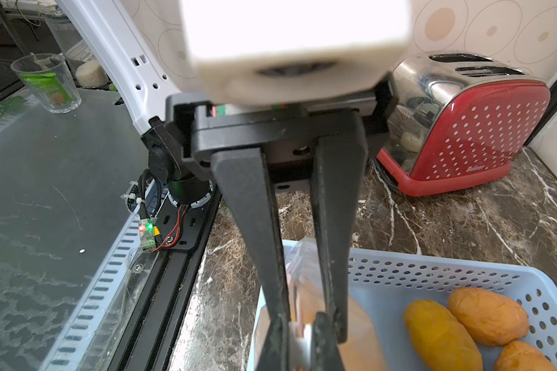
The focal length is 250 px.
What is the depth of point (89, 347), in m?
0.285
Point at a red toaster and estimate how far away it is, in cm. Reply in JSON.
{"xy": [467, 114], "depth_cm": 37.1}
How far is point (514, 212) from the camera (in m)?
0.482
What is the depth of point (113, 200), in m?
0.417
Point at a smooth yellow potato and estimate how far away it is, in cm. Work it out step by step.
Location: (445, 346)
Endpoints: (423, 360), (464, 328)
Span in the image = √((464 - 423)² + (360 - 328)²) = 52 px
Real span ≈ 5.5 cm
Distance = focal length × real span / span in the image = 250 × 5.5 / 52 = 26.4 cm
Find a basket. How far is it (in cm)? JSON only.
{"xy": [389, 278], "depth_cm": 33.5}
